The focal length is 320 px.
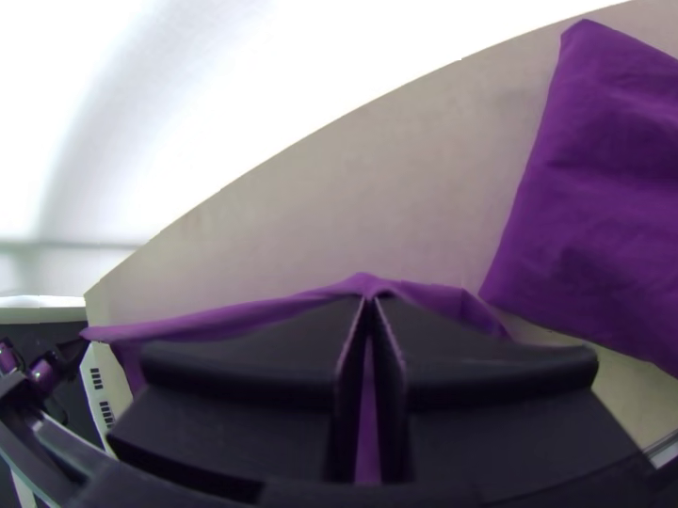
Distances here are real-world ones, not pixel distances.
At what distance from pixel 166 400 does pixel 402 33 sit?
276 mm

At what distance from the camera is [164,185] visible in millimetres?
413

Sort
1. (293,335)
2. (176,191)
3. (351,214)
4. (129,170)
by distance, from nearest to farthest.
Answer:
(293,335), (351,214), (129,170), (176,191)

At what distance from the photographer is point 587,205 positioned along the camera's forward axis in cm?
10.5

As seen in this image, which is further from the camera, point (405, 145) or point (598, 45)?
point (405, 145)

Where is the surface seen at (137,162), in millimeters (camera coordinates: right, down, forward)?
(-255, -104, 335)

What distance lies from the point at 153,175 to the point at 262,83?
0.215 metres

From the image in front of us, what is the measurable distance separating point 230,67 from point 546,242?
273mm

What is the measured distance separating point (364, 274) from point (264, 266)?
0.300ft

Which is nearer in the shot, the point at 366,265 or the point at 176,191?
the point at 366,265

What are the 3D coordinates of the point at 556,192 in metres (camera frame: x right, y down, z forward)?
(0.094, -0.025, 0.116)

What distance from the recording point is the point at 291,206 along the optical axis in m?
0.238

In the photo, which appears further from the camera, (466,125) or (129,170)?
(129,170)

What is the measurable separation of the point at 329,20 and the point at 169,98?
16.5 centimetres

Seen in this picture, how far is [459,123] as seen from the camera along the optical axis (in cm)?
17.1

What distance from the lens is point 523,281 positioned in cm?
13.6

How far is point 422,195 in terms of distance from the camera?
0.186 meters

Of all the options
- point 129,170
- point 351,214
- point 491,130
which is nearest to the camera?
point 491,130

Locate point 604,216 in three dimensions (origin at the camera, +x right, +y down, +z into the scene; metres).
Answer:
(0.109, -0.012, 0.100)

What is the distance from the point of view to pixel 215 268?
11.39 inches

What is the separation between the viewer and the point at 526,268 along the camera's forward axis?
13.2 cm

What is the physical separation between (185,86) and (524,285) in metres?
0.305

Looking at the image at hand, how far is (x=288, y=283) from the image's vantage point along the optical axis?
0.241 m
